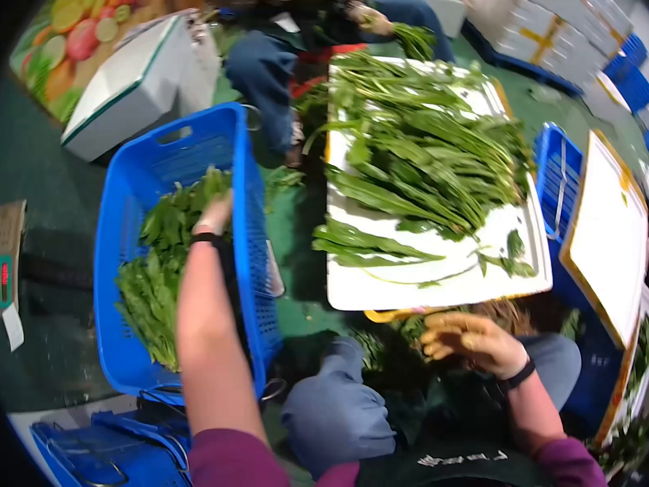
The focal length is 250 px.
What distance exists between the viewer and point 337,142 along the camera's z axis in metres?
0.44

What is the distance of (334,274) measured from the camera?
0.39 m

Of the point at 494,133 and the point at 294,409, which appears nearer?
the point at 294,409

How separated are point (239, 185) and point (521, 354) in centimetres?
52.2

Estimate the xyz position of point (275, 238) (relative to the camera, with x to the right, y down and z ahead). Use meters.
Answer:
(-0.158, -0.015, 0.787)

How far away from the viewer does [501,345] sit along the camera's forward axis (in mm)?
246

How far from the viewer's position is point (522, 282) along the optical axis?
0.36 m

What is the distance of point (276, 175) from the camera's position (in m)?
0.83

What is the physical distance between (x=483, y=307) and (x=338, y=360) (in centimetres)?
47.3

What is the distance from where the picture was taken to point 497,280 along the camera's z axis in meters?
0.38

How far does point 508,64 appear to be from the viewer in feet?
3.10

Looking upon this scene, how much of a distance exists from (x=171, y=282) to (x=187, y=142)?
35.5cm

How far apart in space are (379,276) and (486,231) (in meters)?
0.24

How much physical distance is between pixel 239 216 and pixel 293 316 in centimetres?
41.3

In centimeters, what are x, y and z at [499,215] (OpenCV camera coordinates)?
(35.8, -5.7, 41.7)

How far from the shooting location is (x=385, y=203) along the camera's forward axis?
37.1cm

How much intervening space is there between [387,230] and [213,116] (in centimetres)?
46.6

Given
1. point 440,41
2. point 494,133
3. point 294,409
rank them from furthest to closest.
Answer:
1. point 440,41
2. point 494,133
3. point 294,409

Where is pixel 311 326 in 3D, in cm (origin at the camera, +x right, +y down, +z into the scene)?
(-4.0, 24.3, 71.0)

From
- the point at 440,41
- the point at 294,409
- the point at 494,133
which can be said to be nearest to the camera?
the point at 294,409

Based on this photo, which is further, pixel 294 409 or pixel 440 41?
pixel 440 41

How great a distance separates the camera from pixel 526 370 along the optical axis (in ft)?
0.78

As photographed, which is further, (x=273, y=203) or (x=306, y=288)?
(x=273, y=203)
